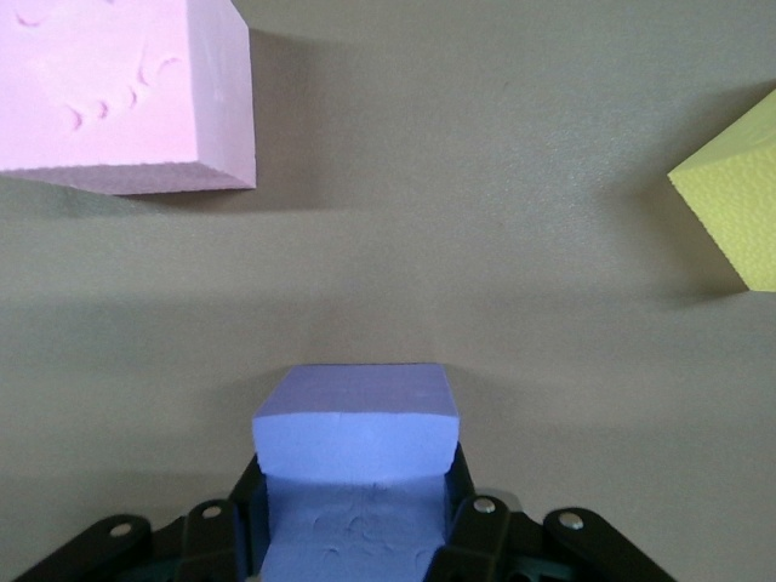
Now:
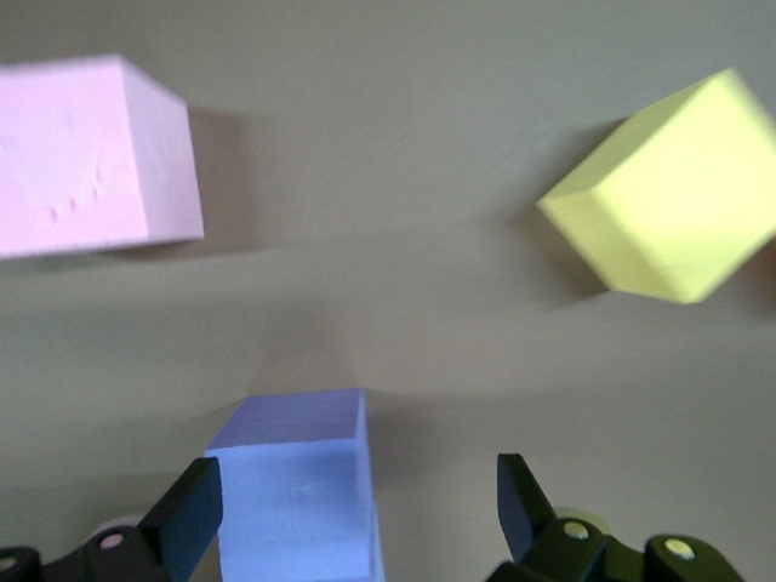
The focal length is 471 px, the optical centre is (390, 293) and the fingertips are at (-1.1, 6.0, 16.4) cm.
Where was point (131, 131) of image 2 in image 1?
[188, 18]
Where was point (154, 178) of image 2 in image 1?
[209, 90]
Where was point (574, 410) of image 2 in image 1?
[691, 437]
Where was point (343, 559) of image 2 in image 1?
out of view
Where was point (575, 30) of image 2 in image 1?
out of view
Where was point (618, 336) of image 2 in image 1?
[755, 349]
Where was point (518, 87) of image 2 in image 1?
[651, 33]
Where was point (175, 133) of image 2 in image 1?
[234, 48]
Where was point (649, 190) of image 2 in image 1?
out of view
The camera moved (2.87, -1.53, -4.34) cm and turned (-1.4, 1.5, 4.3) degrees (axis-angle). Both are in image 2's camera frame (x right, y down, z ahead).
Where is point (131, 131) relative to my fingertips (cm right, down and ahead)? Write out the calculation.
Same point in image 1: (188, 18)
Lens distortion: small
Corrected for the turn = (188, 18) rotated by (1.4, -1.5, -4.3) degrees = (149, 16)
Disparity in y = 16 - 131 = -115 px
Pixels from centre = 16 - 293 = -277 px
Depth = (focal length · move down - pixels from centre · move ahead) / disparity = (471 · (-1.53) - (-277) · (-4.34)) / (-115) = (-720.63 - 1202.18) / (-115) = -1922.81 / (-115) = 16.7 cm
Right of the camera = (x - centre x) · depth / focal length = (131 - 390) · 16.7 / 471 = -9.2 cm
Down from the camera = (y - centre y) · depth / focal length = (131 - 293) · 16.7 / 471 = -5.7 cm
From the fingertips = (right, down, depth) - fingertips = (-9.2, -5.7, 16.7) - (-1.1, 6.0, 16.4) = (-8.1, -11.7, 0.3) cm
If I closed now, would that point be between the fingertips? no
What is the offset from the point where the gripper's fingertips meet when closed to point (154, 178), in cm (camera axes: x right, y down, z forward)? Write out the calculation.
Same point in image 1: (209, 90)
Lens distortion: small
Corrected for the turn = (209, 90) rotated by (1.4, -1.5, -4.3) degrees = (177, 89)
Disparity in y = 89 - 178 = -89 px
Pixels from centre = 89 - 293 = -204 px
Depth = (focal length · move down - pixels from centre · move ahead) / disparity = (471 · (-1.53) - (-204) · (-4.34)) / (-89) = (-720.63 - 885.36) / (-89) = -1605.99 / (-89) = 18.0 cm
Right of the camera = (x - centre x) · depth / focal length = (154 - 390) · 18.0 / 471 = -9.0 cm
Down from the camera = (y - centre y) · depth / focal length = (178 - 293) · 18.0 / 471 = -4.4 cm
From the fingertips = (right, down, depth) - fingertips = (-9.0, -4.4, 18.0) - (-1.1, 6.0, 16.4) = (-7.9, -10.4, 1.6) cm
If I closed now, would that point be between the fingertips? no
